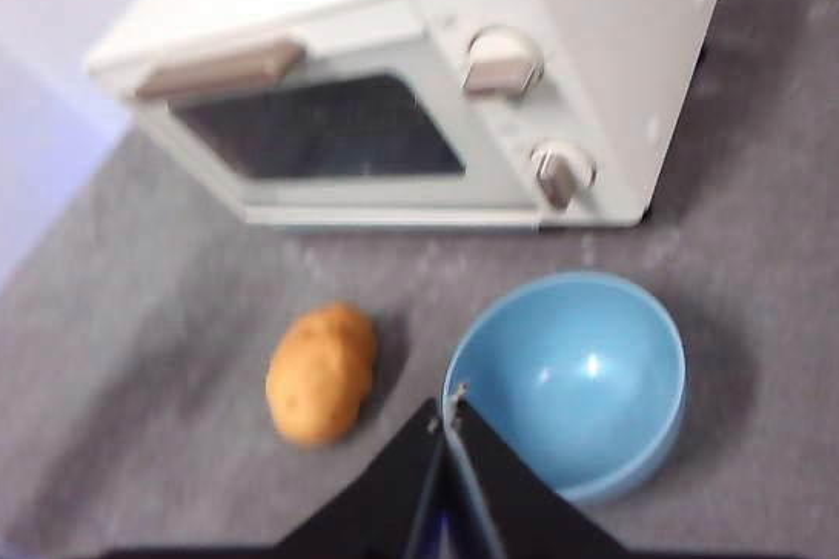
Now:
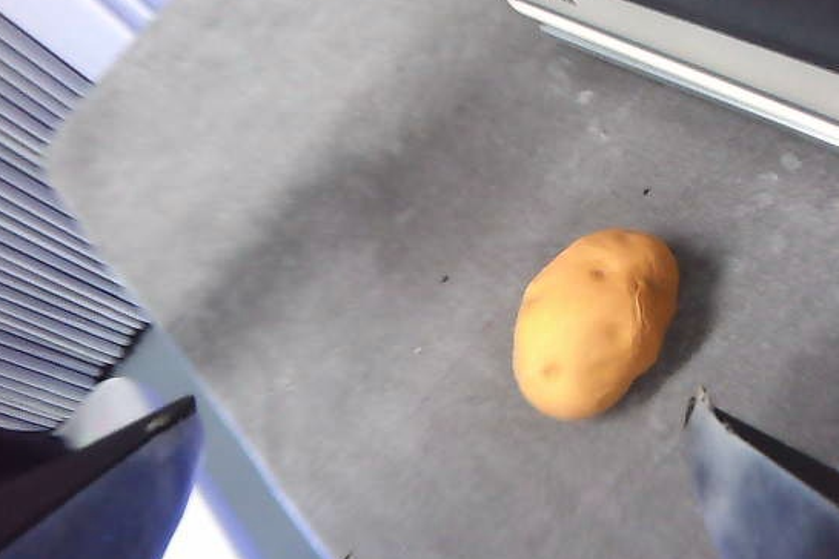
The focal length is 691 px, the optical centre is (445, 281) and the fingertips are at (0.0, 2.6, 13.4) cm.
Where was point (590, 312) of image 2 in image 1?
[306, 356]
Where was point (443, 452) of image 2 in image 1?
[244, 519]
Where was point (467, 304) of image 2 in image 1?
[248, 412]
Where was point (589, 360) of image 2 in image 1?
[312, 385]
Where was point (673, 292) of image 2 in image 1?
[370, 337]
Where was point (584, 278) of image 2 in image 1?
[301, 338]
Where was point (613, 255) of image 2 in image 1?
[317, 319]
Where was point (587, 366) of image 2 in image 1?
[313, 390]
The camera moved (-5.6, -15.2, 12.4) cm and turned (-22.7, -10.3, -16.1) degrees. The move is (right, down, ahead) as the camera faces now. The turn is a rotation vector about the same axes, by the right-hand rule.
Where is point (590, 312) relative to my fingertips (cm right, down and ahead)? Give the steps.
Same point in image 1: (306, 356)
Lens distortion: small
With the camera's turn undone = (306, 356) rotated by (22.7, 10.3, 16.1) degrees = (453, 55)
Shift in y = 55 - 312 = -257 px
Pixels from centre = 55 - 281 = -226 px
Depth = (focal length * move down - pixels from centre * move ahead) / shift = (691 * (-15.2) - (-226) * 12.4) / (-257) = (-10503.2 - (-2802.4)) / (-257) = -7700.8 / (-257) = 30.0 cm
Right of the camera = (x - centre x) * depth / focal length = (590 - 445) * 30.0 / 691 = 6.3 cm
Down from the camera = (y - centre y) * depth / focal length = (312 - 281) * 30.0 / 691 = 1.3 cm
Offset = (right, down, depth) - fingertips = (6.3, 1.3, 30.0) - (0.0, 2.6, 13.4) = (6.3, -1.3, 16.6) cm
Between the fingers? no
